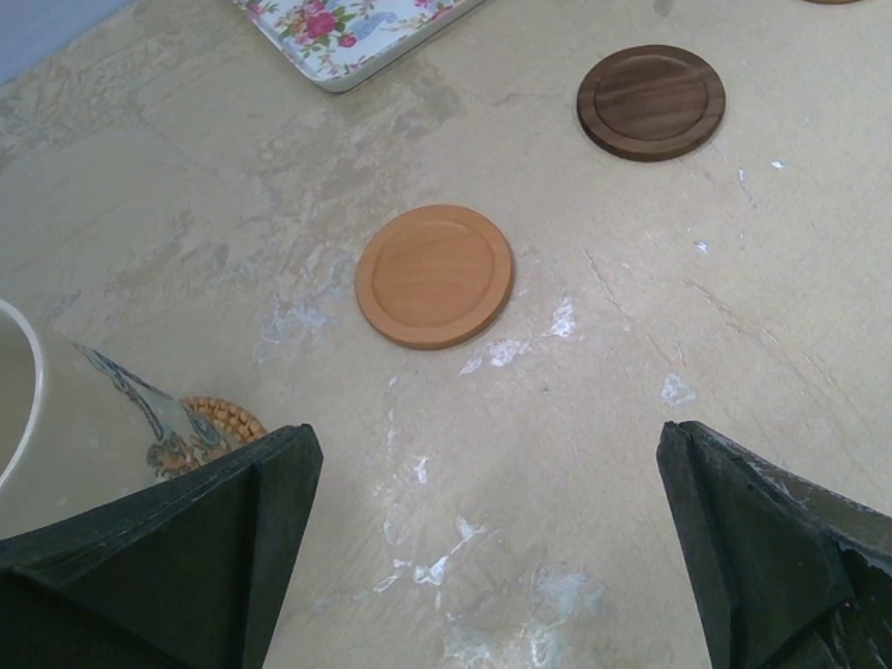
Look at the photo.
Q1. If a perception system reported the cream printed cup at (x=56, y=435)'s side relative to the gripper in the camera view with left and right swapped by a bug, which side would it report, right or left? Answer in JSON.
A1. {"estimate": "right"}

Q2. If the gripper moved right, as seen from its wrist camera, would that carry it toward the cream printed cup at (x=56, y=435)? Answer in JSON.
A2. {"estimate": "no"}

